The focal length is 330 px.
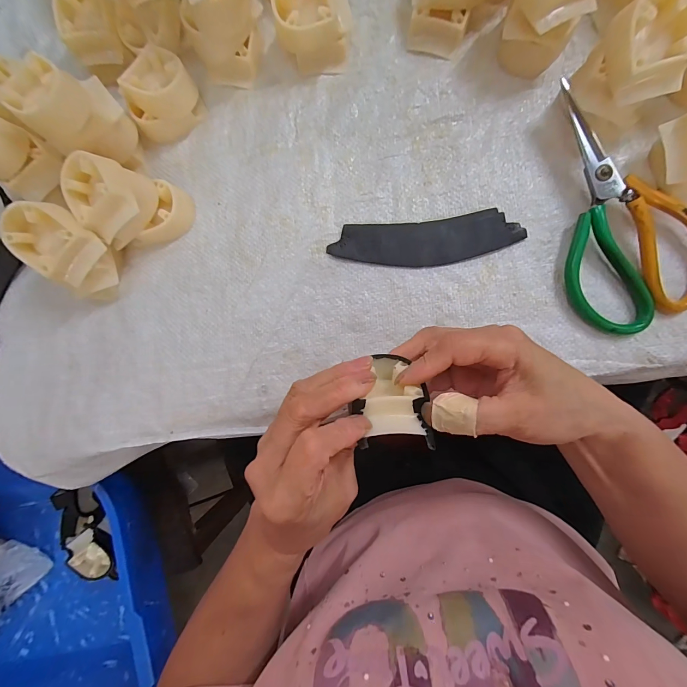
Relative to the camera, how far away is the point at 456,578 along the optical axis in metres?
0.223

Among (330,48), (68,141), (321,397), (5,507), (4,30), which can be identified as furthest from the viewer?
(5,507)

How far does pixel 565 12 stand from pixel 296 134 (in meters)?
0.217

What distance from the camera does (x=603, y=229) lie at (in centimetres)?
25.6

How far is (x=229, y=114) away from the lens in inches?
11.97

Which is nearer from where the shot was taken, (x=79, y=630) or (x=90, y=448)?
(x=90, y=448)

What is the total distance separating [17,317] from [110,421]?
13.8 centimetres

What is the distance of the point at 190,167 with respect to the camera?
1.008ft

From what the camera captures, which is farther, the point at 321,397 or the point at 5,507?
the point at 5,507

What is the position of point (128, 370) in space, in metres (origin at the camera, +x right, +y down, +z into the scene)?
(-0.194, 0.024, 0.297)

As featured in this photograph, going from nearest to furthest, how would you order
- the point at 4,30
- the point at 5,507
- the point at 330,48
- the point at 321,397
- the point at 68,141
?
the point at 321,397 < the point at 68,141 < the point at 330,48 < the point at 4,30 < the point at 5,507

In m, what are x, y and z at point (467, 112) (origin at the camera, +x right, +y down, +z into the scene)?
(0.107, -0.200, 0.284)

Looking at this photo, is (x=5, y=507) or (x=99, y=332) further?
(x=5, y=507)

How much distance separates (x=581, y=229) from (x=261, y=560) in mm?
338

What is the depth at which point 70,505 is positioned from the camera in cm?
50.4

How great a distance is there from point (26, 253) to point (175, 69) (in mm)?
192

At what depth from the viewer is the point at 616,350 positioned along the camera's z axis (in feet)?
0.868

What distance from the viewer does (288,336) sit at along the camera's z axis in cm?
28.8

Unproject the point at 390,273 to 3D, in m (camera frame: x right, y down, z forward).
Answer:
(0.040, -0.060, 0.285)

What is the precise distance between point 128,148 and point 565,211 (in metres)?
0.379

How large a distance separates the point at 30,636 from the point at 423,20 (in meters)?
1.021

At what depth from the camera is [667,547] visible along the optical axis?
208 millimetres

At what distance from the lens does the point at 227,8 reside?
0.831 ft
